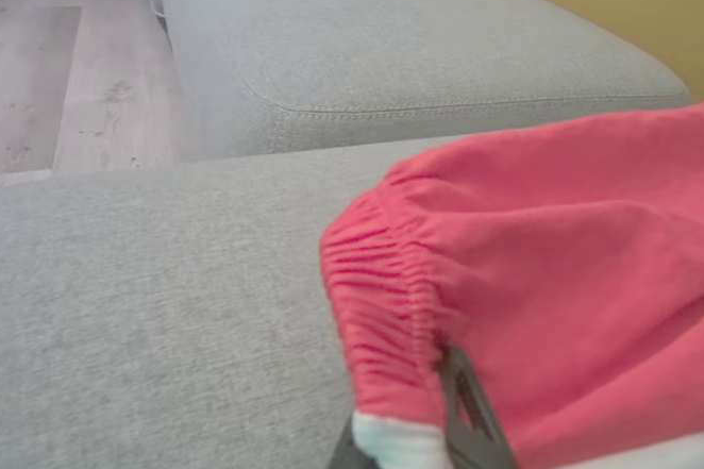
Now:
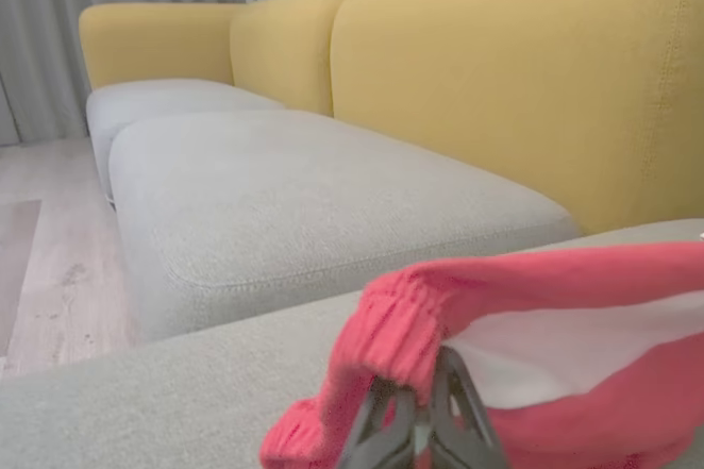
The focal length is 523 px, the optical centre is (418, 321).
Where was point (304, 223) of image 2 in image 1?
[397, 52]
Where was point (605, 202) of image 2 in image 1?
out of view
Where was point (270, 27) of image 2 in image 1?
out of view
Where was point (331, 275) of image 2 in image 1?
[424, 117]
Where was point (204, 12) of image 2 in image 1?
out of view
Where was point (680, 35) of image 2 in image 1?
out of view
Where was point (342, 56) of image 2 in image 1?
out of view
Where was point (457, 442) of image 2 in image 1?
on the gripper
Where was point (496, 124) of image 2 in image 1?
out of view
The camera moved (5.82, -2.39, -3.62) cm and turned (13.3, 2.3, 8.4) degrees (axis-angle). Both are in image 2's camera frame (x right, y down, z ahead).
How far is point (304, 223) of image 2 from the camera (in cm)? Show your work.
In image 1: (397, 52)
Lens distortion: small
With the camera's turn undone = (397, 52) rotated by (-13.3, -2.3, -8.4) degrees = (351, 197)
Disparity in x = 351 - 304 = 47 px
Pixels from centre = 351 - 418 = -67 px
Depth = (focal length * move right - pixels from centre * move ahead) / disparity = (523 * 5.82 - (-67) * (-3.62)) / 47 = (3043.86 - 242.54) / 47 = 2801.32 / 47 = 59.6 cm
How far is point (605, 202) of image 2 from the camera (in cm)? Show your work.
In image 1: out of view, so can't triangulate
Estimated depth ≈ 74.7 cm
